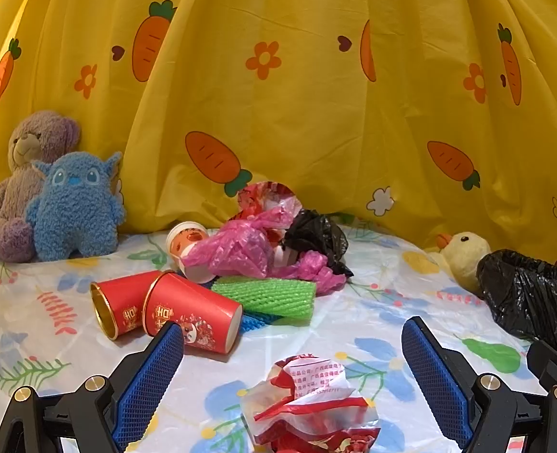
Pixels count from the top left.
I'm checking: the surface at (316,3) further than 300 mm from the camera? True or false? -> true
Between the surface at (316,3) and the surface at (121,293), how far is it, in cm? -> 54.8 cm
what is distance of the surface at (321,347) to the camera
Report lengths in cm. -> 28.1 cm
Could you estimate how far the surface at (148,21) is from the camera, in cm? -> 42.8 cm
